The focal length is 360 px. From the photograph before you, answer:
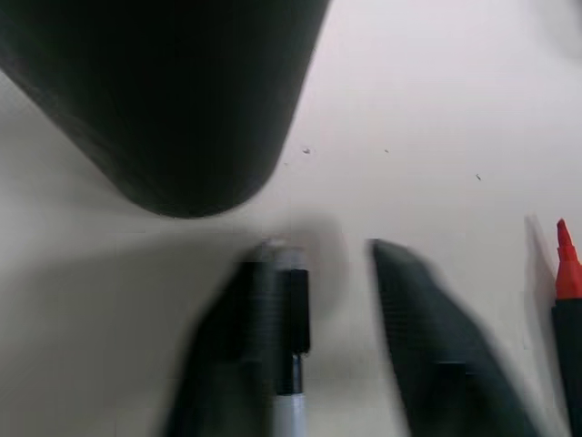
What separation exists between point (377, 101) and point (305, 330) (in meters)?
0.100

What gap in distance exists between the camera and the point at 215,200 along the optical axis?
4.28 inches

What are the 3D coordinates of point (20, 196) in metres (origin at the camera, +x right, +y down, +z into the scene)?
(-0.085, -0.007, 0.110)

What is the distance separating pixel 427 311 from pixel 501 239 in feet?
0.280

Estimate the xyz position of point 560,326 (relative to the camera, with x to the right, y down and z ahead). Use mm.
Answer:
(89, 36, 120)

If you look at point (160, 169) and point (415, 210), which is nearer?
point (160, 169)

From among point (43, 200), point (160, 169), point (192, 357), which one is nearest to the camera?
point (192, 357)

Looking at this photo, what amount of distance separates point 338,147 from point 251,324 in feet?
0.296

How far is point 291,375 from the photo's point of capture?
0.089m

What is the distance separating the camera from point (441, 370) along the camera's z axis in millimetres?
63

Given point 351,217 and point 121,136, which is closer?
point 121,136

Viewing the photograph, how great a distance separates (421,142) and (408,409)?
0.105 m

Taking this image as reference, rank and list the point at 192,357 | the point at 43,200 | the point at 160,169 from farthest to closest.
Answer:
the point at 43,200 > the point at 160,169 > the point at 192,357

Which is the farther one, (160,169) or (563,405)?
(563,405)

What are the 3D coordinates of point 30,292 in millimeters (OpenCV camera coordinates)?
(-76, 21, 103)

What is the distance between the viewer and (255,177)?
0.358 ft

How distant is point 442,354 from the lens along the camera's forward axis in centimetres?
6.3

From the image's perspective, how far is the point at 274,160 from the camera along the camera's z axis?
11.5cm

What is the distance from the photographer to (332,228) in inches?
4.96

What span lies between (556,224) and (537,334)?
4.5cm

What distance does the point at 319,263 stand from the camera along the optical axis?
12.0 cm

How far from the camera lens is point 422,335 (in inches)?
2.67

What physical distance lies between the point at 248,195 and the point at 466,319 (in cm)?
7.4
